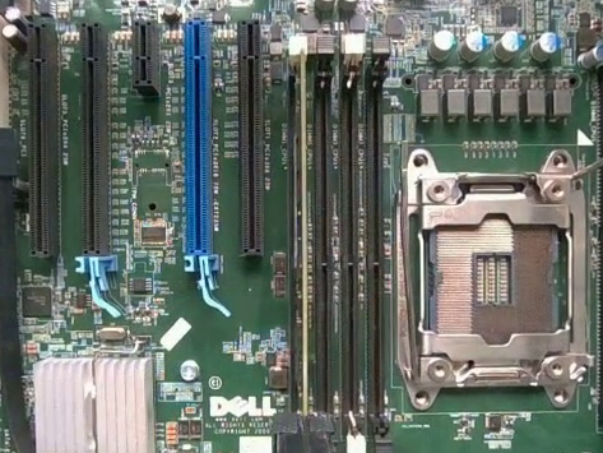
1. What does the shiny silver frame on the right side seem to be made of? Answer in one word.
Metal
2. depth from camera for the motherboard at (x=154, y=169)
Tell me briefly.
Roughly 20 centimeters.
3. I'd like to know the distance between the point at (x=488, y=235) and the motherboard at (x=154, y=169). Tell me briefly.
About 13 centimeters apart.
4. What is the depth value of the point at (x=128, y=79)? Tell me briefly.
Estimated at 20 centimeters.
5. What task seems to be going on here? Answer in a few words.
Assembling or servicing a computer
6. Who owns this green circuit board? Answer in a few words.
Can't tell from the photo
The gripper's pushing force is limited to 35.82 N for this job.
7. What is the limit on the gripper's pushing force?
The pushing force is limited to 35.82 N.
